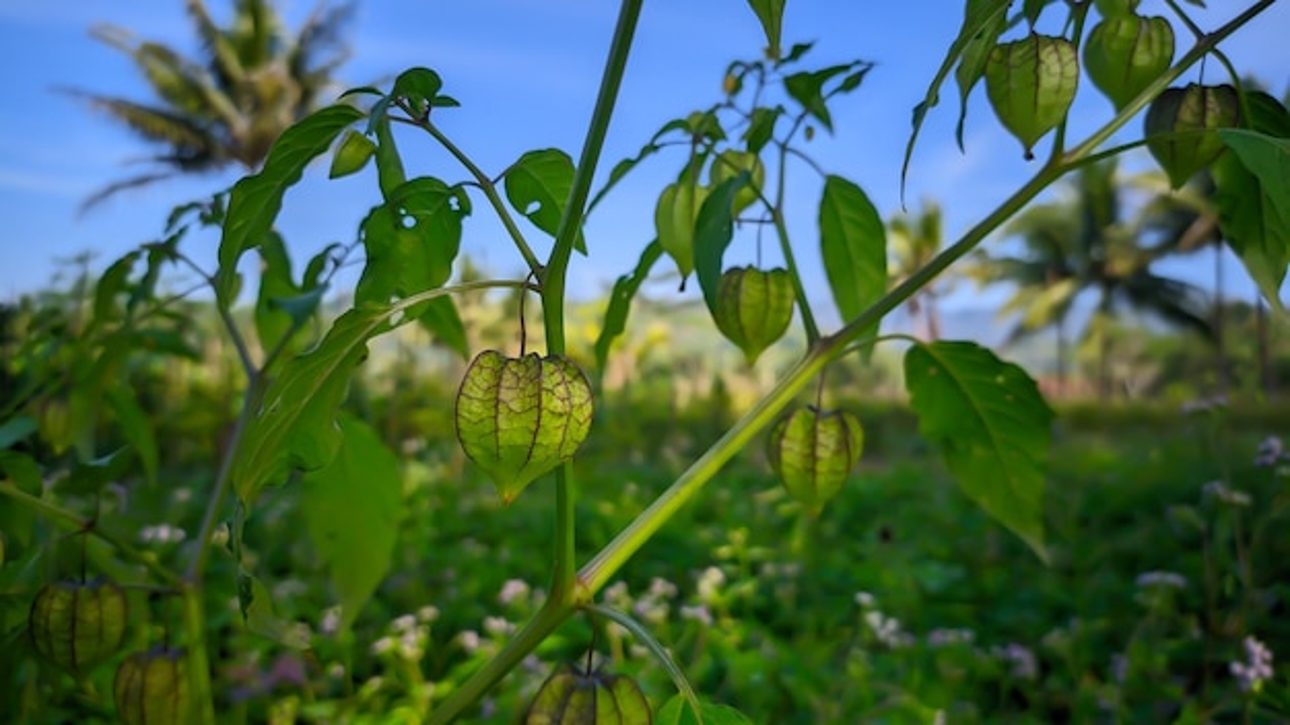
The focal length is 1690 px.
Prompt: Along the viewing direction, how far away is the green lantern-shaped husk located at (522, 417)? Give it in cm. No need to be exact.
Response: Maybe 33 cm.

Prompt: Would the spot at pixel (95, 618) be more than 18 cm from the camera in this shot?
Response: yes

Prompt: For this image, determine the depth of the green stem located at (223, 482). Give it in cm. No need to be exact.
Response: The green stem located at (223, 482) sits about 41 cm away.

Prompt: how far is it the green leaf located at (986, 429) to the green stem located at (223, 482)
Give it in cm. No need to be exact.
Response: Just about 19 cm.

